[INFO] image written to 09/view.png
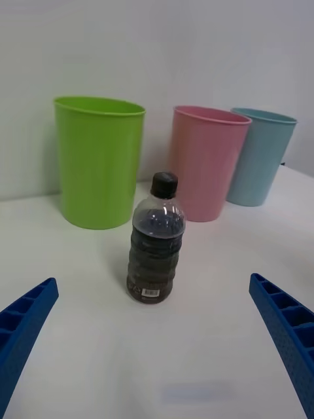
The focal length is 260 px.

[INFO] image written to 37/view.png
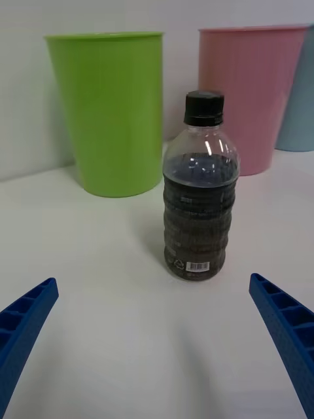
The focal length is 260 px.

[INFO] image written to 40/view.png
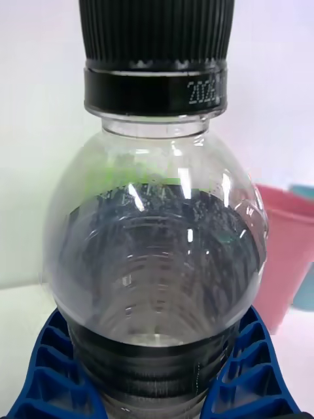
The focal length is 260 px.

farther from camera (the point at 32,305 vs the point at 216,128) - The point at 216,128
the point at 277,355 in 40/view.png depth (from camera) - 40 centimetres
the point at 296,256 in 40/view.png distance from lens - 36 centimetres
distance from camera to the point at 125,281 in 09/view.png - 40 centimetres
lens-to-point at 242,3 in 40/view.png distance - 41 centimetres
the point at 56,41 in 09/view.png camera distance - 46 centimetres
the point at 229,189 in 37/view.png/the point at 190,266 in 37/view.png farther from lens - The point at 190,266 in 37/view.png
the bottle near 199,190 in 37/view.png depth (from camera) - 21 centimetres
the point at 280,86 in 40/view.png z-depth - 52 centimetres
